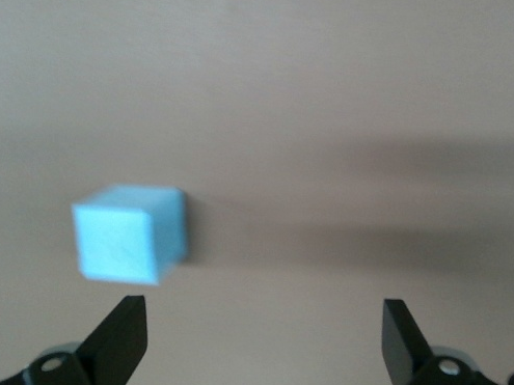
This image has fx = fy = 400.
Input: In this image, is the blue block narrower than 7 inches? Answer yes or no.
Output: yes
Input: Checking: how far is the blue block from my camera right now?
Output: 11.7 inches
